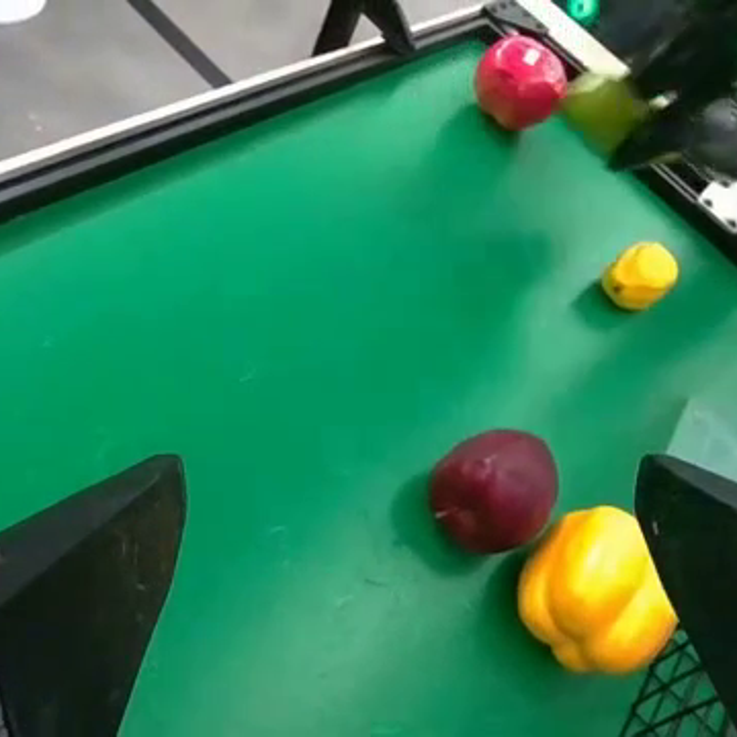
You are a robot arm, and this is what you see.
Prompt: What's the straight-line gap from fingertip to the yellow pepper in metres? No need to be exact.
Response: Approx. 0.26 m.

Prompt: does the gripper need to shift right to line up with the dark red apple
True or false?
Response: True.

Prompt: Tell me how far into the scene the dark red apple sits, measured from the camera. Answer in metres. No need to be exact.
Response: Approx. 0.35 m.

